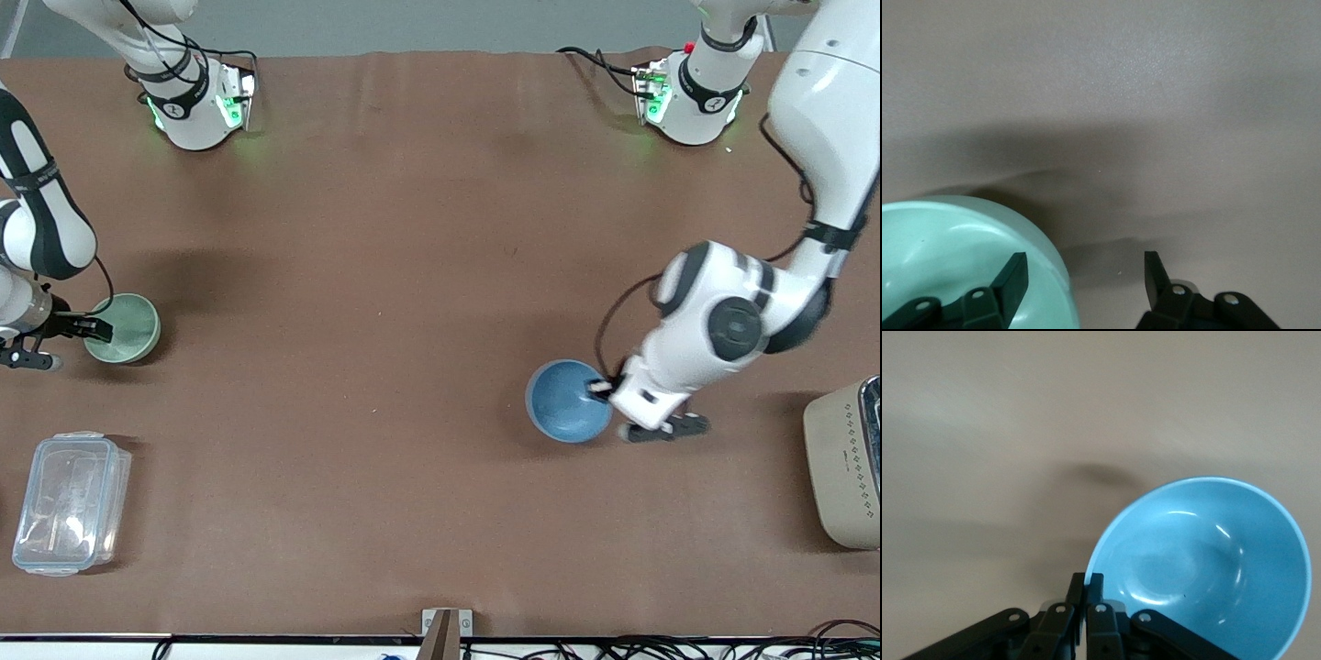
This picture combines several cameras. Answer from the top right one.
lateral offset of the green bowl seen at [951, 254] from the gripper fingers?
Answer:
8.2 cm to the left
